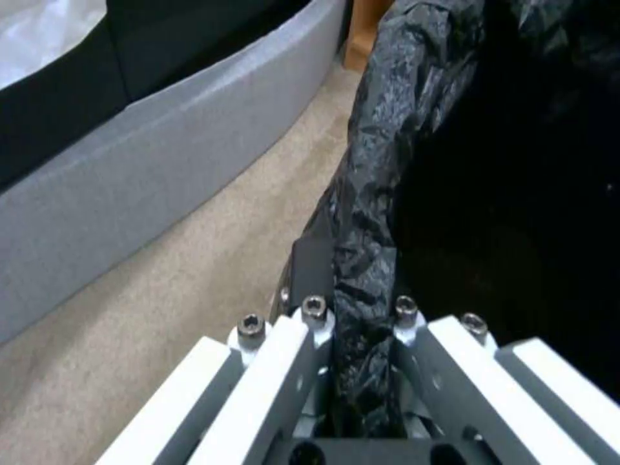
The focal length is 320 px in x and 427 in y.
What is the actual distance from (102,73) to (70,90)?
47 millimetres

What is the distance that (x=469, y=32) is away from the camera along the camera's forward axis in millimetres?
139

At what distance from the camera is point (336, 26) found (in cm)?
86.8

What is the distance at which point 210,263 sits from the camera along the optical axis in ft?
1.86

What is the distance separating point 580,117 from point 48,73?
1.587ft

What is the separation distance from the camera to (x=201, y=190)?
0.61 metres

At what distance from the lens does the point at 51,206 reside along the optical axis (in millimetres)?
408

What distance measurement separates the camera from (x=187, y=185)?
57.9 centimetres

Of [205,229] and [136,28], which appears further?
[205,229]

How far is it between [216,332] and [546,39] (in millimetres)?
475

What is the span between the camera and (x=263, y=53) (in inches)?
24.19

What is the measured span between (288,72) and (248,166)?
177 millimetres

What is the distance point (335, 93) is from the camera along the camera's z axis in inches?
35.47

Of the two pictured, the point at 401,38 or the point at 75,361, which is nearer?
the point at 401,38

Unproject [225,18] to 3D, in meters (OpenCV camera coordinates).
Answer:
(-0.146, -0.275, 0.537)

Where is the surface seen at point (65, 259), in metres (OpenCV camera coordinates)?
(-0.358, 0.030, 0.457)

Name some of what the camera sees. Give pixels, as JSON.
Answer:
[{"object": "crumpled black liner", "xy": [367, 258]}]

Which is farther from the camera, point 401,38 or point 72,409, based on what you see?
point 72,409
